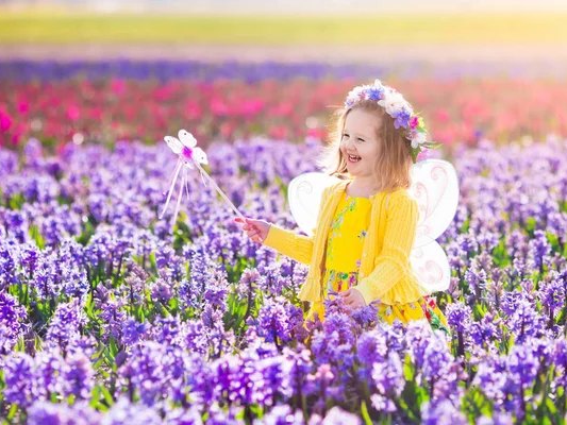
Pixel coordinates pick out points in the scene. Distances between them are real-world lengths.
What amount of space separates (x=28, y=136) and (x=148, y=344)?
440 inches

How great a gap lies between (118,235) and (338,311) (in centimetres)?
295

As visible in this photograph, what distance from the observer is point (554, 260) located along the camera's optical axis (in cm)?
659

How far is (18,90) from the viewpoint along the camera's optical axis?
1981 centimetres

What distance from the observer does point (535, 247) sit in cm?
667

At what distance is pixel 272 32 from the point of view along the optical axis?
206 feet

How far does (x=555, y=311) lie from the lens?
5.68 metres

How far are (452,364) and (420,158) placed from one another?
1.53 meters

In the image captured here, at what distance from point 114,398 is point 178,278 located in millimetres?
1901

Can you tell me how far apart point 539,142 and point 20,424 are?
1052 centimetres

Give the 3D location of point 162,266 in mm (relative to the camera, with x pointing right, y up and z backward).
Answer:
(-892, -395, -6578)

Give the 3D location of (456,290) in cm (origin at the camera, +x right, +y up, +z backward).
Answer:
(119, -54, -613)

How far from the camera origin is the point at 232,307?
589 cm

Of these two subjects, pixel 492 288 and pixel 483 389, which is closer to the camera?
pixel 483 389

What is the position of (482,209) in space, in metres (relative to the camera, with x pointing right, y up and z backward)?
(1.82, 0.02, -8.14)

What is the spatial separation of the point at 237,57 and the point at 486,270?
29.2m

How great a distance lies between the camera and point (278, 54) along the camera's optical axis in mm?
38193

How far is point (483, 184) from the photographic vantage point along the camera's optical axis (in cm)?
929

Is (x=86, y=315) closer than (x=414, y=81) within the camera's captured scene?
Yes

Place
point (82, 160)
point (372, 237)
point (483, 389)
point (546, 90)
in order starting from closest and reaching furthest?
1. point (483, 389)
2. point (372, 237)
3. point (82, 160)
4. point (546, 90)

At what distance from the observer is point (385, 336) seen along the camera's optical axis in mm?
4568

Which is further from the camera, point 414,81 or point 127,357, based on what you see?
point 414,81

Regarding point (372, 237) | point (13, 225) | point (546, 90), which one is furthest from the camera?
point (546, 90)
